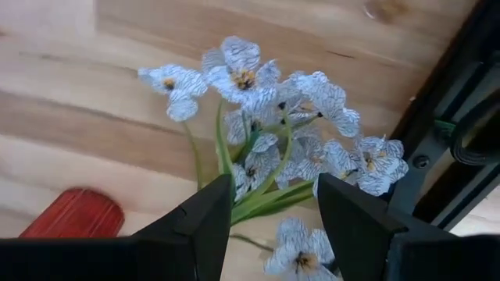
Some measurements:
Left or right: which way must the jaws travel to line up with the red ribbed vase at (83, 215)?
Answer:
left
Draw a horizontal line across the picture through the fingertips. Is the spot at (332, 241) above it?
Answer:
no
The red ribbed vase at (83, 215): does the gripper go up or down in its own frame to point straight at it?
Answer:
down
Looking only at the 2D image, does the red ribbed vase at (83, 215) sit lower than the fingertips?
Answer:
yes
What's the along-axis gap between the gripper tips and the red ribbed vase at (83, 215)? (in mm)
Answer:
71
